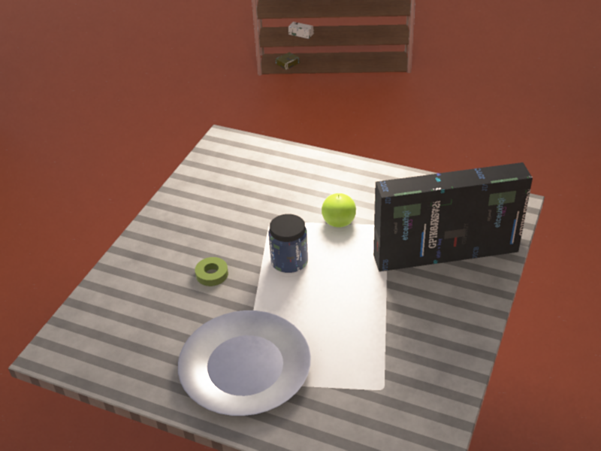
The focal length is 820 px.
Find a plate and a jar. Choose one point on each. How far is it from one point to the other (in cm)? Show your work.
Plate: pixel (244, 362), depth ≈ 158.8 cm
Jar: pixel (288, 243), depth ≈ 170.9 cm
Offset across the image ≈ 24.3 cm
Depth offset = 170.9 − 158.8 = 12.1 cm
Total distance = √(offset across the image² + depth offset²) = √(24.3² + 12.1²) = 27.1 cm
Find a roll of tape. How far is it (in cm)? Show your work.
Location: (210, 265)
Edge pixels: (195, 274), (227, 268)
Size in pixels = √((227 − 195)² + (274 − 268)²) = 33 px
Actual size ≈ 6.9 cm
Distance from the camera = focal length × actual size ÷ size in pixels = 820 × 6.9 ÷ 33 = 171.5 cm
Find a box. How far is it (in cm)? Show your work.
Location: (450, 216)
Edge pixels: (374, 227), (527, 207)
Size in pixels = √((527 − 374)² + (227 − 207)²) = 154 px
Actual size ≈ 32.0 cm
Distance from the camera = focal length × actual size ÷ size in pixels = 820 × 32.0 ÷ 154 = 170.4 cm
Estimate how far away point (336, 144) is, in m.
3.311
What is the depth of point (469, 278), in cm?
173.9
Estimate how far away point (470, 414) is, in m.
1.485
